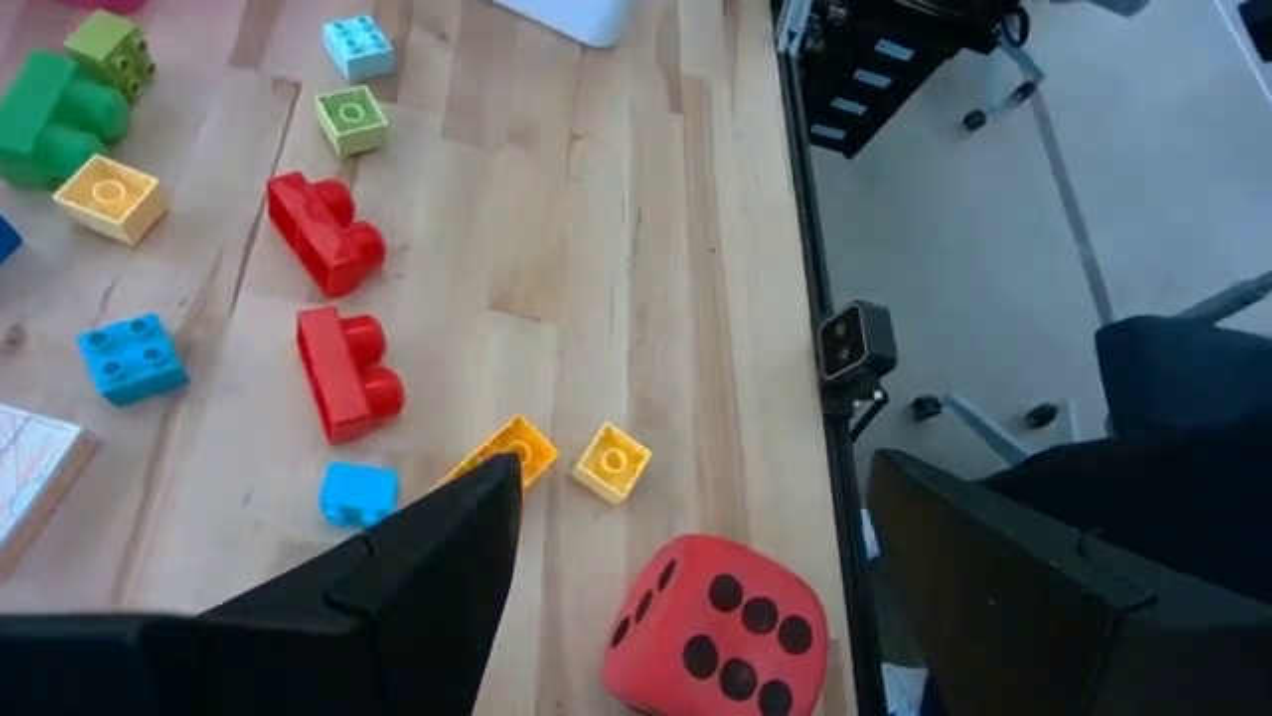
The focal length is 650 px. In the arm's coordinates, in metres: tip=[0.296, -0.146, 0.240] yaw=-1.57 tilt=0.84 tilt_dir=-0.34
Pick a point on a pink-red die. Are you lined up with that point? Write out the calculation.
Pink-red die: pixel (718, 627)
Where the gripper would land if it went straight down: (490, 599)
Offset right in the image ≈ 0.088 m
Offset up in the image ≈ -0.015 m
Image right, in the arm's axes = (cos(yaw), sin(yaw)) = (cos(-1.57), sin(-1.57)) = (0.001, -1.000)
Image up, in the arm's axes = (-sin(yaw), cos(yaw)) = (1.000, 0.001)
Move = offset right × image right + offset up × image up = 0.088 × (0.001, -1.000) + (-0.015) × (1.000, 0.001) = (-0.015, -0.088) m
Target = tip + move = (0.296, -0.146) + (-0.015, -0.088) = (0.281, -0.234) m
Distance to move = √((-0.015)² + (-0.088)²) = 0.089 m
Lined up (within 0.02 m)? 0.089 ≥ 0.02, so no
